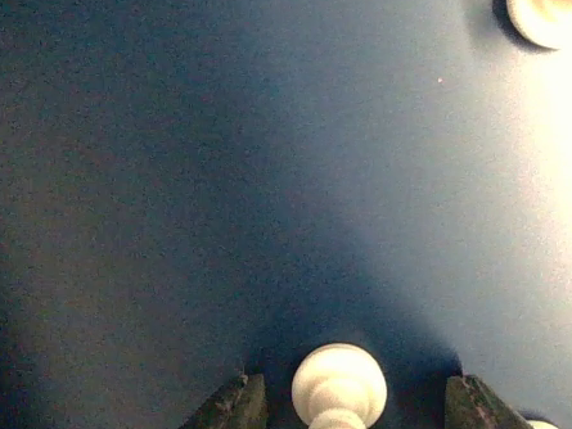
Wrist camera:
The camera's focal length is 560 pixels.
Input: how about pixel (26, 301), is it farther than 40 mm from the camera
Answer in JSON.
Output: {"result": true}
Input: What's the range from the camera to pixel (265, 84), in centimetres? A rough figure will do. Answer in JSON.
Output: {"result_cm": 9}
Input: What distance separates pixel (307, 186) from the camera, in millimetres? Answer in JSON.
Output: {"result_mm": 90}
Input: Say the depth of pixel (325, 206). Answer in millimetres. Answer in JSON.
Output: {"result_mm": 90}
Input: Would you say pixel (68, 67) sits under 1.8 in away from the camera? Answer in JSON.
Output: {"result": false}
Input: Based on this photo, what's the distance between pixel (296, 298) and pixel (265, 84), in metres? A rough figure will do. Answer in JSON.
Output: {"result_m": 0.04}
